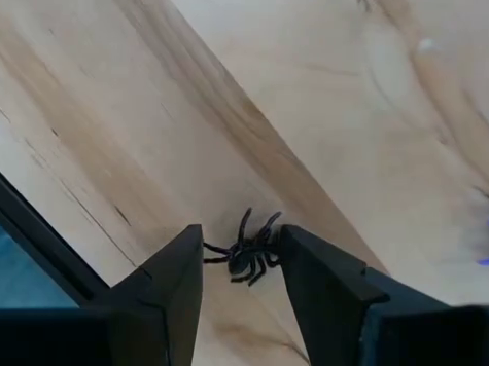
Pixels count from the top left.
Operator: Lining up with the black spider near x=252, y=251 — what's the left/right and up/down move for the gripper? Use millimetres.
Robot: Move the gripper 2 mm right and 7 mm down.
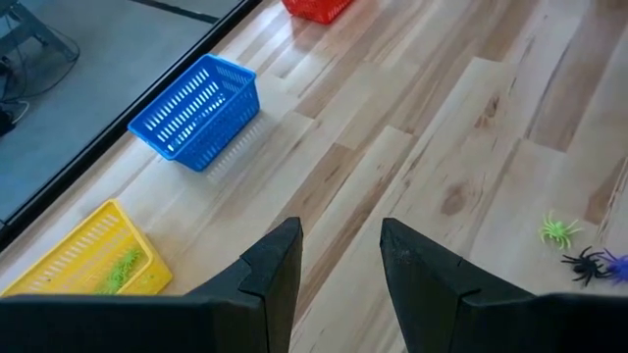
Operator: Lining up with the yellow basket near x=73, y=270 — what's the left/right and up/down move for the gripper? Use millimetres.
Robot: Move the gripper 286 mm left and 163 mm down.
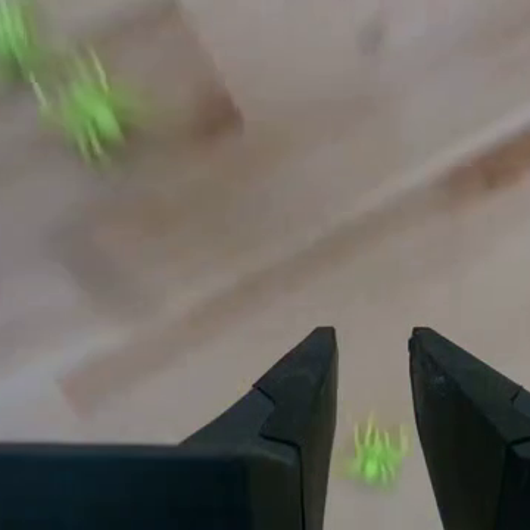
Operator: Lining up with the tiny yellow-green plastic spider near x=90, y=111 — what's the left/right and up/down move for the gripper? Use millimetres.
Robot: Move the gripper 84 mm left and 51 mm up.
